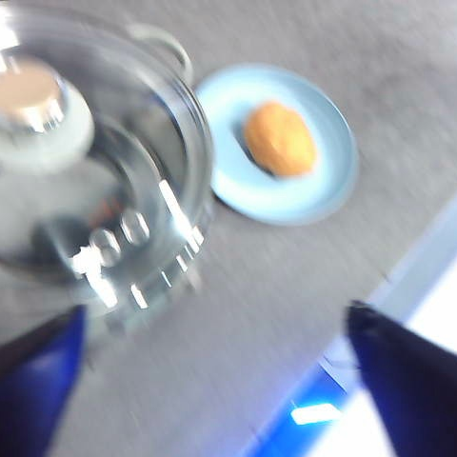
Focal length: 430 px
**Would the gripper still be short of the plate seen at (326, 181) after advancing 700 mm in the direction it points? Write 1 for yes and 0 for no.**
0

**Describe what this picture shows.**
A blurry view from above shows a pot with a clear lid beside a small light blue plate holding an orange lump, all on a grey surface, with dark gripper fingers at the bottom edge.

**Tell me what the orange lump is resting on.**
The orange lump is on the plate.

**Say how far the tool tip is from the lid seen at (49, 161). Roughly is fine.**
approx. 176 mm

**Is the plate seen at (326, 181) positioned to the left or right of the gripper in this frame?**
right

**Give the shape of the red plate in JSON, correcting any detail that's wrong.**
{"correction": "the plate is light blue, not red", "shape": "round"}

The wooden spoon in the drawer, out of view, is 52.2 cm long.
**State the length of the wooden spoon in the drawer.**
52.2 cm

